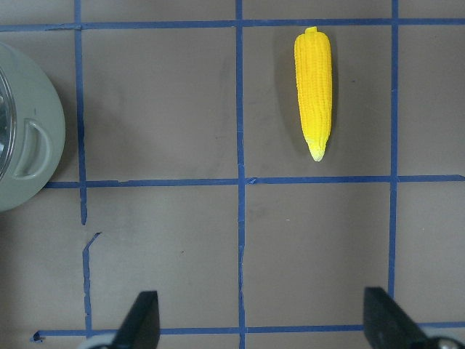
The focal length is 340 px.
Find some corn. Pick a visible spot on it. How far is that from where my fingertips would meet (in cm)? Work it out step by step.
Where the fingertips would meet: at (259, 297), depth ≈ 16.0 cm
Corn: at (312, 49), depth ≈ 47.1 cm
Forward = object depth - fingertip depth = 47.1 - 16.0 = 31.1 cm
Right of the fingertips ≈ 9.9 cm
Down from the fingertips ≈ -23.5 cm
Straight-line distance = sqrt(forward^2 + right^2 + down^2) = sqrt(31.1^2 + 9.9^2 + (-23.5)^2) = 40.2 cm
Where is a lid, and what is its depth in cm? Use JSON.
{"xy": [7, 105], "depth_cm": 37.7}
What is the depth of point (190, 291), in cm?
53.5
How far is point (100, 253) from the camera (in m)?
0.529
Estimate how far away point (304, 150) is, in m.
0.522
